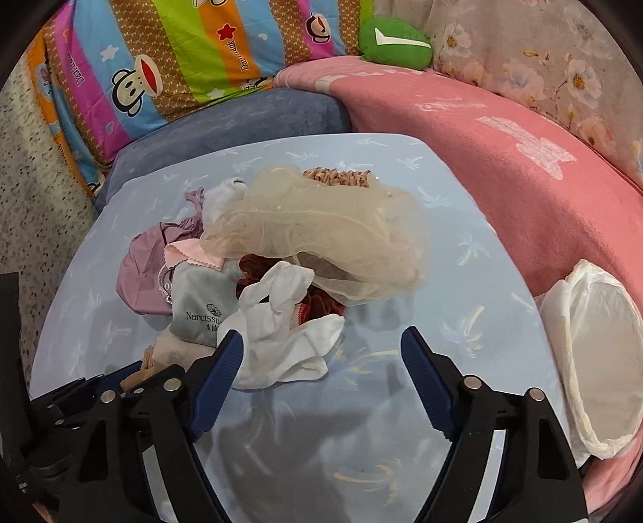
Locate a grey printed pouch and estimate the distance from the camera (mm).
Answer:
(201,306), 169 mm

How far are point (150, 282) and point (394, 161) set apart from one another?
13.60 inches

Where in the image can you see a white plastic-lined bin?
(595, 362)

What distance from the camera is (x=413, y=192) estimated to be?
0.935 feet

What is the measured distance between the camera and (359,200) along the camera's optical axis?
0.174 m

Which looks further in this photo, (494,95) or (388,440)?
(494,95)

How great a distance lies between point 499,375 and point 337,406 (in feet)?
0.426

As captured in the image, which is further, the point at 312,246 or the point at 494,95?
the point at 494,95

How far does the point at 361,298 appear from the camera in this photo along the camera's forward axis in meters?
0.165

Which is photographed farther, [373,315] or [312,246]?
[373,315]

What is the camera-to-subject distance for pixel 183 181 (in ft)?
1.165

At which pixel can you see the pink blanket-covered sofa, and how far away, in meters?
[502, 153], 0.297 meters

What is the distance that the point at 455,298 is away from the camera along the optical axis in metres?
0.193

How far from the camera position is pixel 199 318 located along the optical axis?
0.163 meters

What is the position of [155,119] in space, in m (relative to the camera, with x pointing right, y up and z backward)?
(-0.597, 0.537, -0.610)

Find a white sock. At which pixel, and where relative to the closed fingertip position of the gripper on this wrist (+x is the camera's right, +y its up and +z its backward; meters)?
[281,334], offset (-0.025, 0.000, -0.009)

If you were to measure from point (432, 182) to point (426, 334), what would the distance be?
0.220 metres

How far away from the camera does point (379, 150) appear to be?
0.357 meters

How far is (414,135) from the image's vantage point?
44.1 cm

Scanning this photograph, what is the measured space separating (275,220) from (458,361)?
16.9cm

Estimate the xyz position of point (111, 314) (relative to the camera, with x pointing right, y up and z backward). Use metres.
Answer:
(-0.243, -0.050, -0.206)
